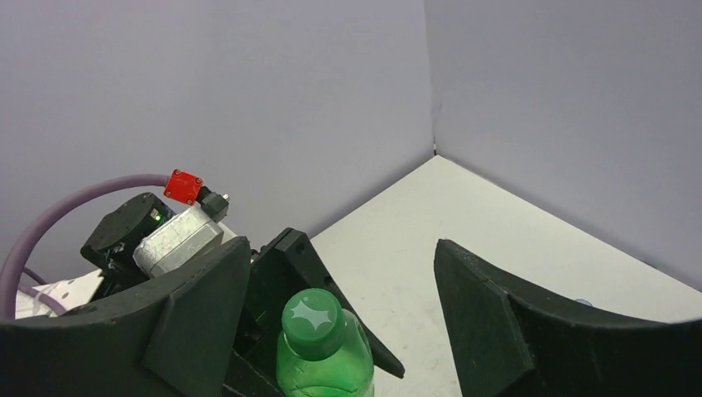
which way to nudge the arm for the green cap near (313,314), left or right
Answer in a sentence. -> To line up with the green cap near (313,314), the gripper must shift left.
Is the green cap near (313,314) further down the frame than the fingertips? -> Yes.
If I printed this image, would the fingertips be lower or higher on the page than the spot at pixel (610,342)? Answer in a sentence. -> The fingertips are higher in the image.
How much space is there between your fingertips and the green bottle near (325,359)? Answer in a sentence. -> From the end effector fingertips to the green bottle near (325,359) it is 2.9in.
